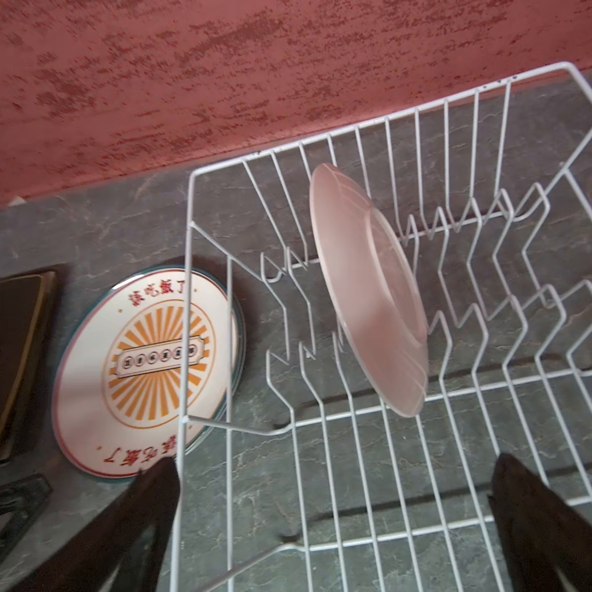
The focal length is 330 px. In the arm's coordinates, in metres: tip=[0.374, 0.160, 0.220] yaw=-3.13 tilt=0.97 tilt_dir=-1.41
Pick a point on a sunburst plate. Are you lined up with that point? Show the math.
Sunburst plate: at (149, 359)
Going straight down, the gripper lands at: (380, 476)
Offset right in the image ≈ -0.231 m
Offset up in the image ≈ 0.104 m
Image right, in the arm's axes = (cos(yaw), sin(yaw)) = (cos(-3.13), sin(-3.13)) = (-1.000, -0.012)
Image up, in the arm's axes = (-sin(yaw), cos(yaw)) = (0.012, -1.000)
Move = offset right · image right + offset up · image up = -0.231 · (-1.000, -0.012) + 0.104 · (0.012, -1.000) = (0.232, -0.101) m
Target = tip + move = (0.374, 0.160) + (0.232, -0.101) = (0.606, 0.059) m
Distance to move = √(0.232² + (-0.101)²) = 0.253 m
Lined up (within 0.02 m)? 0.253 ≥ 0.02, so no
